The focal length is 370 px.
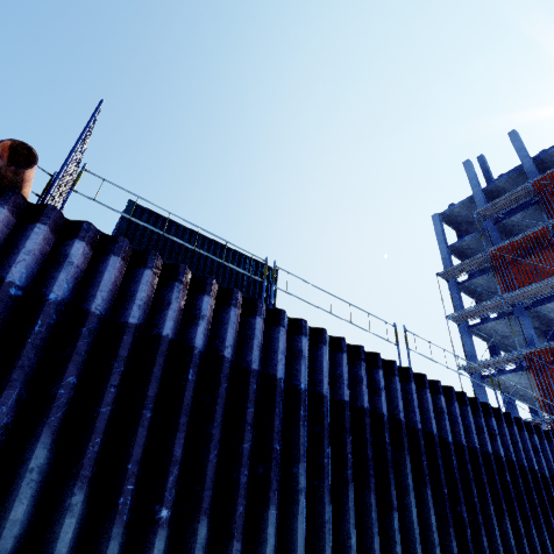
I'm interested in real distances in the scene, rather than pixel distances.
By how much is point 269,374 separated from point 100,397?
2646mm

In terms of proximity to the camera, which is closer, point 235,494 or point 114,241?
point 235,494

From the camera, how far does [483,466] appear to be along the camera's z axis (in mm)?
8733

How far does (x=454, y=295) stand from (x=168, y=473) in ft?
105

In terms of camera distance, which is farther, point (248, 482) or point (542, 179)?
point (542, 179)

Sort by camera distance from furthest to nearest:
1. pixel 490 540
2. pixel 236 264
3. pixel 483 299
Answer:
pixel 483 299
pixel 236 264
pixel 490 540

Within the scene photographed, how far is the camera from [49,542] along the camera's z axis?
3.41 metres

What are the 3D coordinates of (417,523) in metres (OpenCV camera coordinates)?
(2.30, 4.12, 6.54)

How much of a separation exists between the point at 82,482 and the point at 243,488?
2.04 meters

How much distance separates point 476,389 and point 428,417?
2317 centimetres

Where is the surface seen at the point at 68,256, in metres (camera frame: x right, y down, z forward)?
(-2.74, -0.26, 4.61)

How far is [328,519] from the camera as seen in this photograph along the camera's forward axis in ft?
17.9

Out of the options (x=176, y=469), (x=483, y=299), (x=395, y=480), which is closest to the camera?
(x=176, y=469)

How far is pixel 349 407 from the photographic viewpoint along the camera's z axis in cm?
690

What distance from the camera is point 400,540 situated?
6.35 m

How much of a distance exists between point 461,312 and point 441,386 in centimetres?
2259

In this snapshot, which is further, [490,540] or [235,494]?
[490,540]

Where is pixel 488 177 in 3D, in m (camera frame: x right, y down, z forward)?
(20.72, -9.90, 39.40)

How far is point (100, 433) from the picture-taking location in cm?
402

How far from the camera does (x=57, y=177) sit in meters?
5.18

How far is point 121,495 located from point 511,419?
9947 mm

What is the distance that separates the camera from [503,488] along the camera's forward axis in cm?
877

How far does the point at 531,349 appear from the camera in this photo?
80.2 ft
